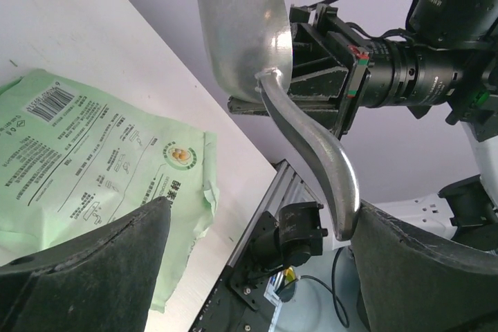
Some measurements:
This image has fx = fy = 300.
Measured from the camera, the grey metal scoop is 15.2 cm away.
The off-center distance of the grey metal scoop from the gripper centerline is 0.6 cm to the left.
